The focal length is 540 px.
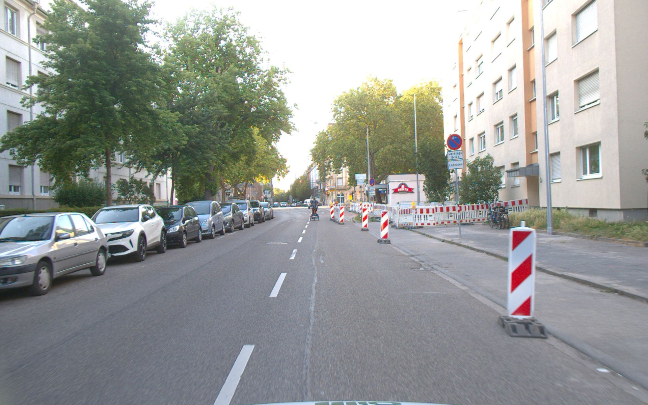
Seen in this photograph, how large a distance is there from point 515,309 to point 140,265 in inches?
394

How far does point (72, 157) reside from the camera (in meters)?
24.2

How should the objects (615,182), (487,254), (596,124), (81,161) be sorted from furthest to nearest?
(81,161) > (596,124) > (615,182) > (487,254)

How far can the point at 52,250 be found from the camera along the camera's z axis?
9.86 m

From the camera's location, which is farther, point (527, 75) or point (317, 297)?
point (527, 75)

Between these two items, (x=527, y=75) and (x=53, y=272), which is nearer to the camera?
(x=53, y=272)

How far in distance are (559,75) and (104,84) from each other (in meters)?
20.1

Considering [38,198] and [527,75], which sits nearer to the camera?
[527,75]

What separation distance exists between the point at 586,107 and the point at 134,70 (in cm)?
1885

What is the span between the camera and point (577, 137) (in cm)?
2368

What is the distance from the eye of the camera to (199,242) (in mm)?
21573

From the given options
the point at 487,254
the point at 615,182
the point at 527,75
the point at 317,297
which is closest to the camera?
the point at 317,297

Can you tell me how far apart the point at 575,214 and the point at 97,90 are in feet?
64.9

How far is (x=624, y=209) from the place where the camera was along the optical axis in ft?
65.7

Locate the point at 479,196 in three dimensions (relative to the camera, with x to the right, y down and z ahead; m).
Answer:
(9.34, -0.15, 34.02)

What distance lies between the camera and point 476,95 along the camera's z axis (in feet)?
139

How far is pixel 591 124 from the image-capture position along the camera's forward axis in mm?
22230

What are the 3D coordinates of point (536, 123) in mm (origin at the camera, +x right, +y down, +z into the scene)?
(11372, -3971, 29975)

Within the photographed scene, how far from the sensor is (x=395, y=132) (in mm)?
74548

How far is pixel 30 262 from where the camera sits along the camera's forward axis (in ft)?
30.2

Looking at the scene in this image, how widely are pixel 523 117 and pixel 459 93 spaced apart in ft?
60.8

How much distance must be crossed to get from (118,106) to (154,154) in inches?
153

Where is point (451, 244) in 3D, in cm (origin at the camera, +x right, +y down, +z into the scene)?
(406, 145, 1821)
